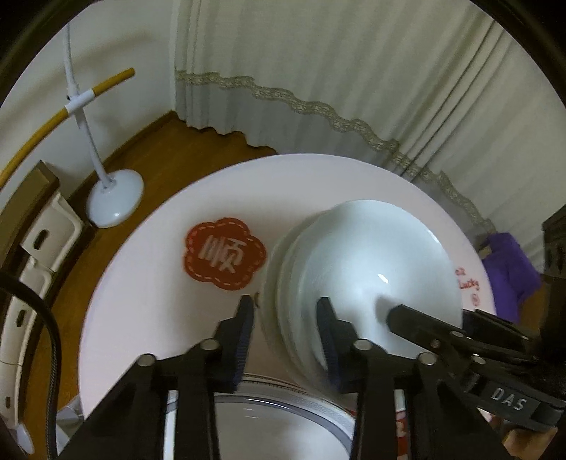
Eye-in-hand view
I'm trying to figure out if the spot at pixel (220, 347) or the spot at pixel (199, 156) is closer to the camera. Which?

The spot at pixel (220, 347).

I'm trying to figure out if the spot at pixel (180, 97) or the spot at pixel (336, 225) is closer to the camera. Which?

The spot at pixel (336, 225).

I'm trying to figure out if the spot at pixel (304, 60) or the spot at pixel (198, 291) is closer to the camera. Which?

The spot at pixel (198, 291).

